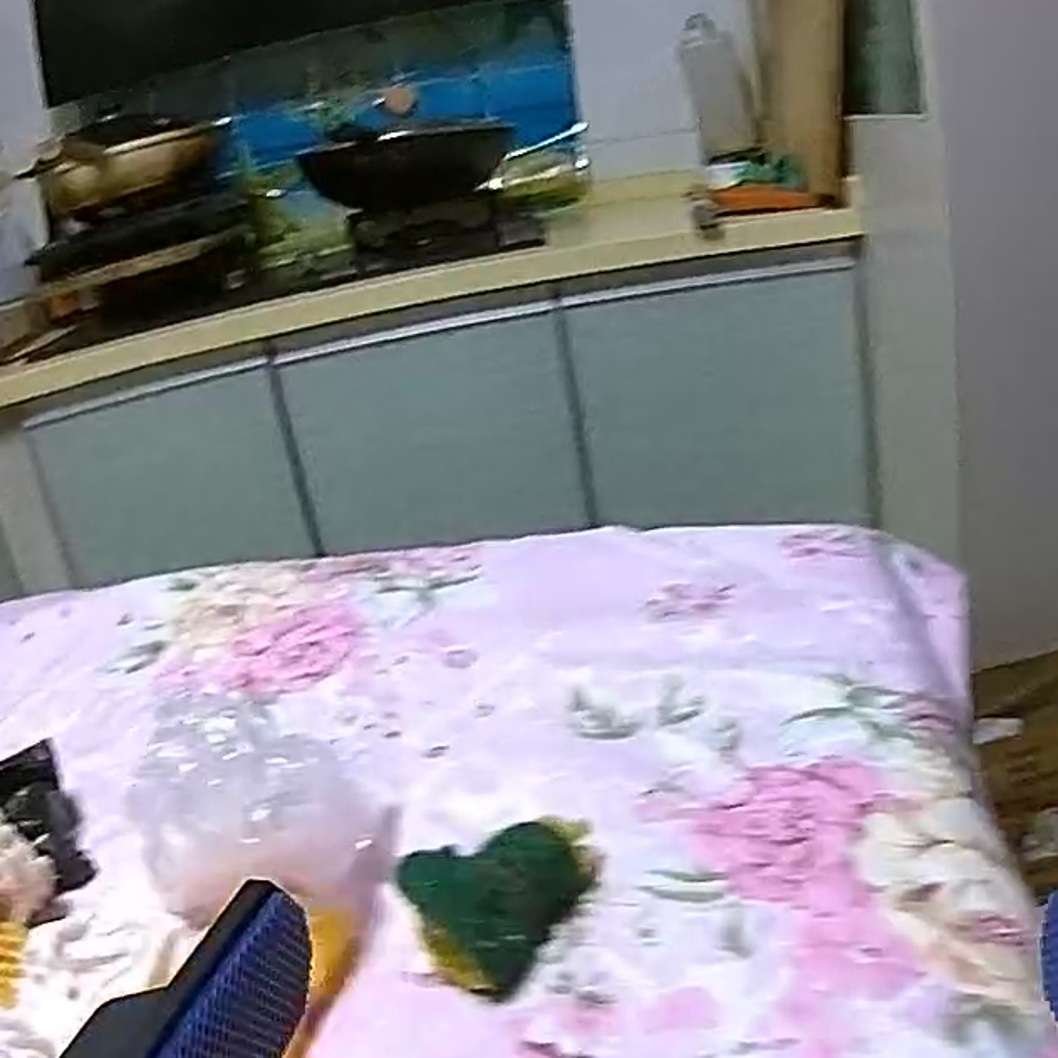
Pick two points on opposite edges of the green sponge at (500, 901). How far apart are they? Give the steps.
True span ≈ 4.8 cm
Edge pixels: (484, 840), (523, 983)
Span in pixels = √((523 − 484)² + (983 − 840)²) = 148 px
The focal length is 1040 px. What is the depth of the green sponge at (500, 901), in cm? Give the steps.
Depth = focal length × true span ÷ span in pixels = 1040 × 4.8 ÷ 148 = 33.7 cm
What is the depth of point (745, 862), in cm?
34.4
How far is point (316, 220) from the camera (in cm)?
159.3
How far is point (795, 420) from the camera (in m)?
1.316
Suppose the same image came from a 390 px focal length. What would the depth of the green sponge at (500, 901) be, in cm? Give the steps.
Depth = focal length × true span ÷ span in pixels = 390 × 4.8 ÷ 148 = 12.6 cm
